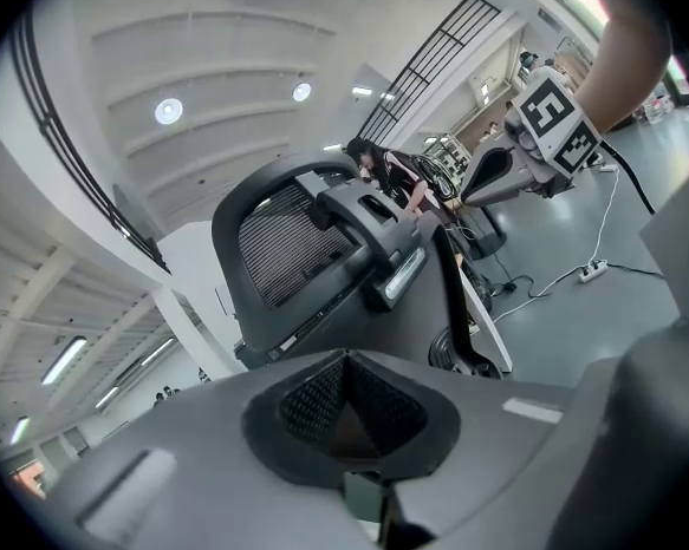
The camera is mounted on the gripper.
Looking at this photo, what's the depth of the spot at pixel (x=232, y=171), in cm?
489.0 cm
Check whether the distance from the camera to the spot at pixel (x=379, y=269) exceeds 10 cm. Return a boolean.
true
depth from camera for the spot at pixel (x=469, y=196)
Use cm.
20.2 cm
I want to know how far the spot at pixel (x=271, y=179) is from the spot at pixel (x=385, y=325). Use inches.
9.4 in
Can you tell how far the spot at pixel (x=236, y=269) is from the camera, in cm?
18.2 cm
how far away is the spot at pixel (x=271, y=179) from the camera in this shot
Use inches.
7.4 in
